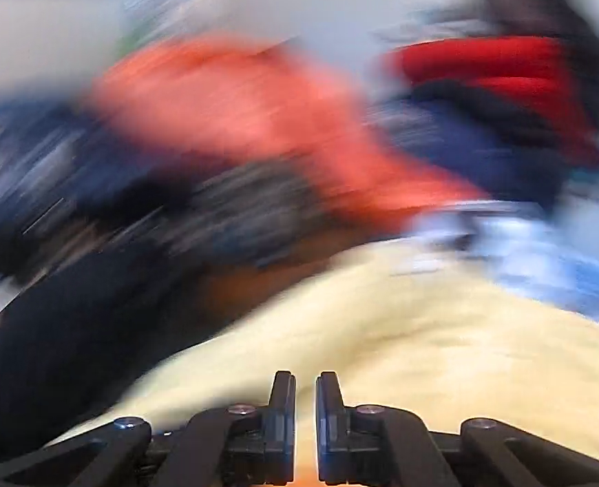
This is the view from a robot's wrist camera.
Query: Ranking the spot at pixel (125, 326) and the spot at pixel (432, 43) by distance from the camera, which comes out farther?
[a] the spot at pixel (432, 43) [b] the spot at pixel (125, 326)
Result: [a] the spot at pixel (432, 43)
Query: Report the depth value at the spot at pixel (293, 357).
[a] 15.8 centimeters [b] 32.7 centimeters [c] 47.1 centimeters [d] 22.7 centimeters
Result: [b] 32.7 centimeters
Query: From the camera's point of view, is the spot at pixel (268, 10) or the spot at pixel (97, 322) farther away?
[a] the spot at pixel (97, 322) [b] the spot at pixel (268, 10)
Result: [b] the spot at pixel (268, 10)
